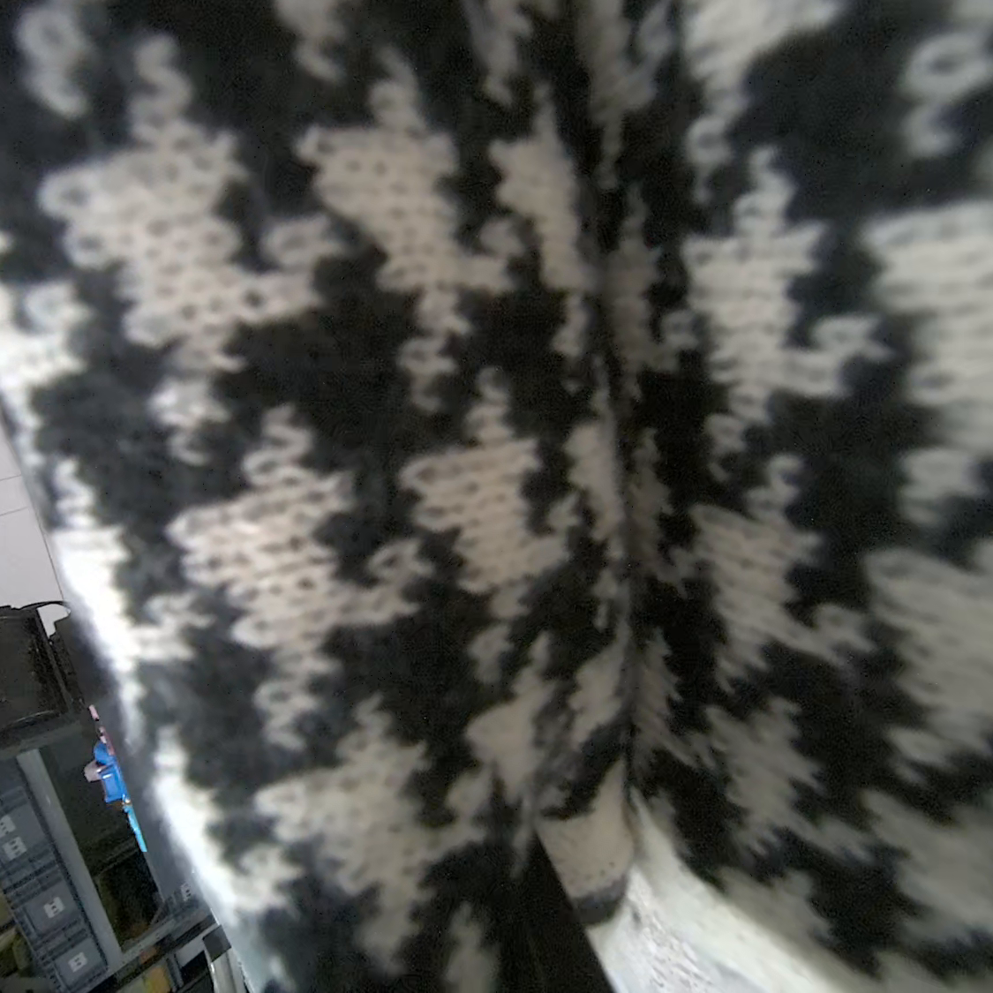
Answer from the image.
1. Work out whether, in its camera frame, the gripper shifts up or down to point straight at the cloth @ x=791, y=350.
Up.
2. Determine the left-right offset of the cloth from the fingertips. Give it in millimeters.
Right 32 millimetres.
